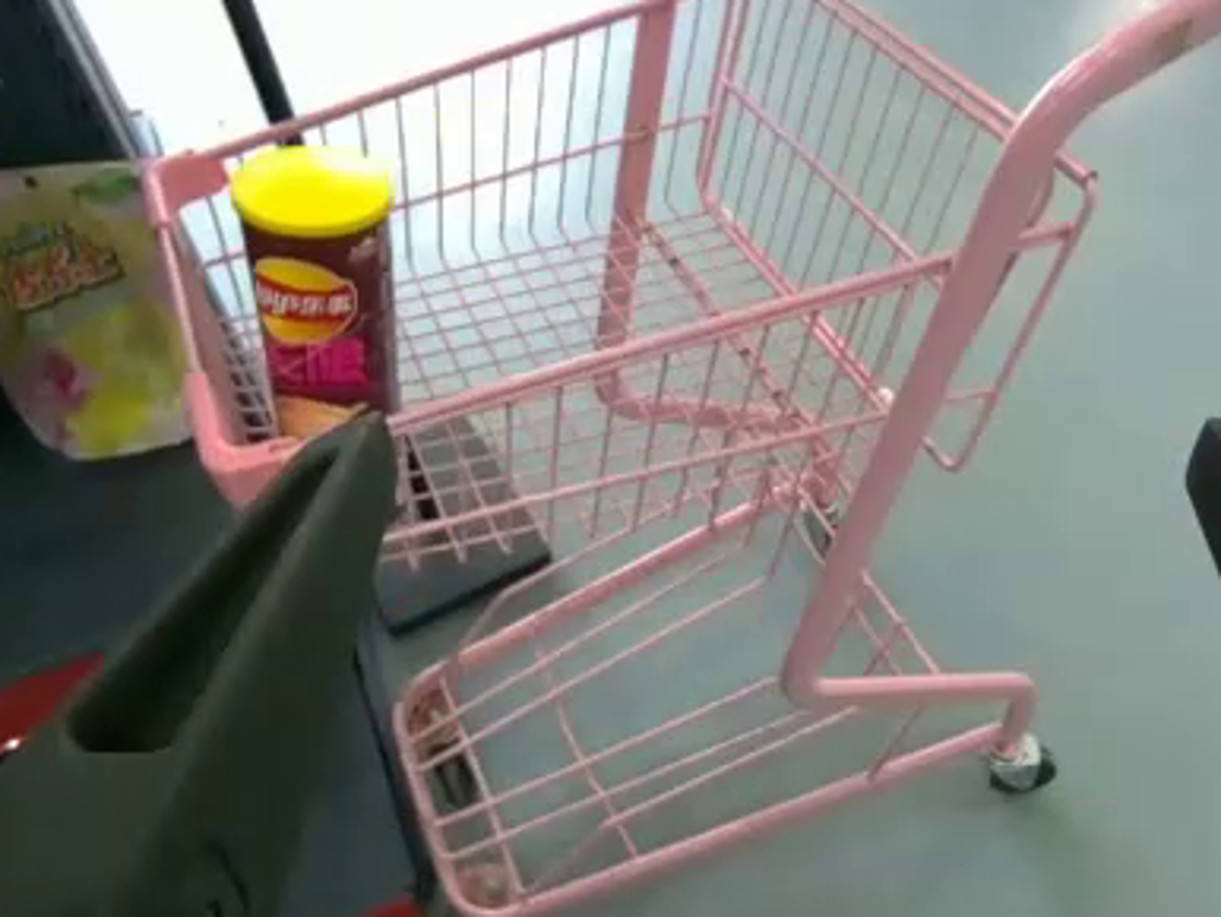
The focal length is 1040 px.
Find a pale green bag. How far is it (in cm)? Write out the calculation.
Location: (61, 295)
Endpoints: (9, 169), (79, 461)
Size in pixels = √((79 − 9)² + (461 − 169)²) = 300 px
Real size ≈ 20.1 cm
Depth = focal length × real size ÷ size in pixels = 1040 × 20.1 ÷ 300 = 69.7 cm
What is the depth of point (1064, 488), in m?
1.445
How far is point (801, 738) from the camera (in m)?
1.139
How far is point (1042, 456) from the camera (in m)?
1.483
